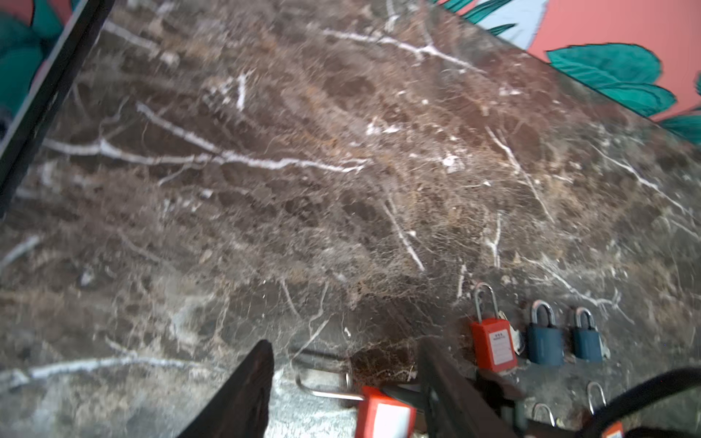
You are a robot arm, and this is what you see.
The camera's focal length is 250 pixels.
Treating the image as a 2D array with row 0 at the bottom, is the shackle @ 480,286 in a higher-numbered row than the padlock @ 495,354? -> Yes
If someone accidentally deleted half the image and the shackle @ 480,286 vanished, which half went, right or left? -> Right
